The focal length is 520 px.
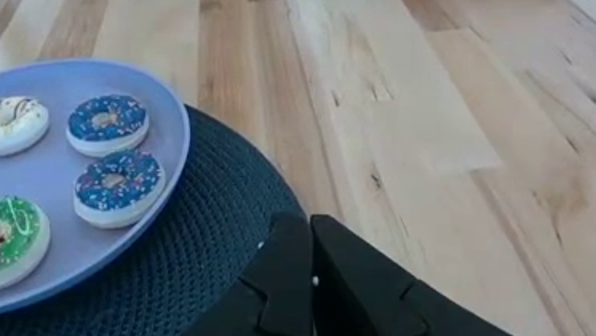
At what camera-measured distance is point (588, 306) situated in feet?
0.79

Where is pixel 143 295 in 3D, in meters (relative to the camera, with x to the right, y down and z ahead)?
(-0.073, 0.060, 0.241)

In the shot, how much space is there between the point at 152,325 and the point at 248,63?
21.7 cm

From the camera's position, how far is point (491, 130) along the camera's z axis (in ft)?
1.06

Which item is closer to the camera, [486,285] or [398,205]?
[486,285]

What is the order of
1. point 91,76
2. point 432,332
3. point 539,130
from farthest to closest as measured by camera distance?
point 91,76, point 539,130, point 432,332

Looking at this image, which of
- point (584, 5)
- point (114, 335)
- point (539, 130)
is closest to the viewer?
point (114, 335)

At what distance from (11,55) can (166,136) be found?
0.670ft

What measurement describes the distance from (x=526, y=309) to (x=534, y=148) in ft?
0.36

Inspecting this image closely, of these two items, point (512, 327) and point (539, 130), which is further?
point (539, 130)

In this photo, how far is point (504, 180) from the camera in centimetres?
29.4

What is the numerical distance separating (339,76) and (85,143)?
0.585 feet

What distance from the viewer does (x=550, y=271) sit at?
25.3 cm

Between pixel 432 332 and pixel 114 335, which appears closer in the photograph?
pixel 432 332

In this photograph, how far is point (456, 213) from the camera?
10.93 inches

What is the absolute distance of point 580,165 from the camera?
0.984ft

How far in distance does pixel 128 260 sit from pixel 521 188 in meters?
0.21

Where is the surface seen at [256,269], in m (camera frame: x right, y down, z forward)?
(-0.006, 0.015, 0.079)

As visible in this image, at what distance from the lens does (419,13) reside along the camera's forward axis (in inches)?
16.80

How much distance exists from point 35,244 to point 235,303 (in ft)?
0.70

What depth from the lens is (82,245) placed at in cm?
25.4

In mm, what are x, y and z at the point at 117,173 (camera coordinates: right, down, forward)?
(-97, 3, 271)

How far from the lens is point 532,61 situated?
37.2 centimetres
